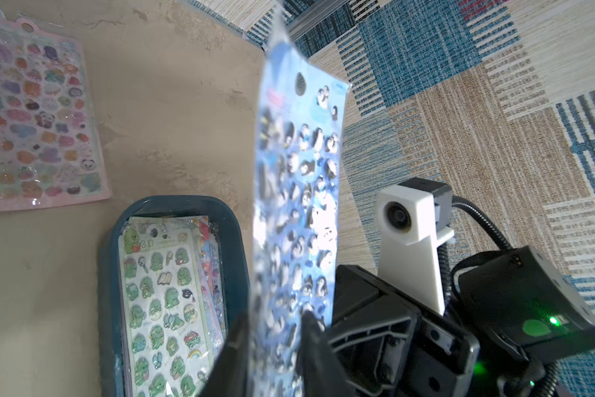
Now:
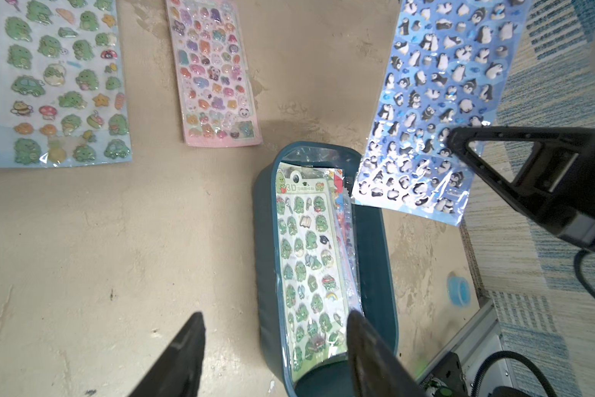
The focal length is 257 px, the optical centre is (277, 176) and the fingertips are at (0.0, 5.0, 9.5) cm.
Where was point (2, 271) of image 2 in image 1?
out of view
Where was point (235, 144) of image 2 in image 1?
[73, 201]
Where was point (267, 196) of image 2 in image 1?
[109, 263]
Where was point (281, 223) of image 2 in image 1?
[130, 288]
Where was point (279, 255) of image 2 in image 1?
[125, 328]
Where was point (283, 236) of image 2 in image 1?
[133, 302]
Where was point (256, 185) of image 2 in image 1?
[102, 247]
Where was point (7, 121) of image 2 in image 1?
out of view
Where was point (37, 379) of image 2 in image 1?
out of view
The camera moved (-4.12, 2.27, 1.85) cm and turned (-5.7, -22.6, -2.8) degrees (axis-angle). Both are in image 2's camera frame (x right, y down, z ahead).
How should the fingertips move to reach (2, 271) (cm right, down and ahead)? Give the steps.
Match in image 1: out of view, so can't triangulate
Depth by eye ~ 18.7 cm
Right of the camera ~ -20.1 cm
Down from the camera ~ 6.6 cm
From the fingertips = (right, down, depth) - fingertips = (-20.1, 6.6, 18.7) - (0.0, 5.0, 9.5) = (-20.1, 1.6, 9.2) cm
Would closing now pinch that exact spot? no
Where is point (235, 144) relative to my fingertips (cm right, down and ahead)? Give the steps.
Match in image 1: (73, 201)
Lens distortion: small
Without the rotation = (73, 201) rotated by (5.7, 22.6, 2.8) degrees = (204, 167)
Parallax in x = 204 - 235 = -31 px
Pixels from centre = 204 - 277 = -73 px
Depth = (focal length * move right - pixels from centre * move ahead) / parallax = (257 * (-4.12) - (-73) * 1.85) / (-31) = (-1058.84 - (-135.05)) / (-31) = -923.79 / (-31) = 29.8 cm
Right of the camera ~ -4.9 cm
Down from the camera ~ -3.5 cm
From the fingertips = (right, down, depth) - fingertips = (-4.9, -3.5, 29.8) - (0.0, 5.0, 9.5) = (-4.9, -8.5, 20.3) cm
Would closing now pinch that exact spot? no
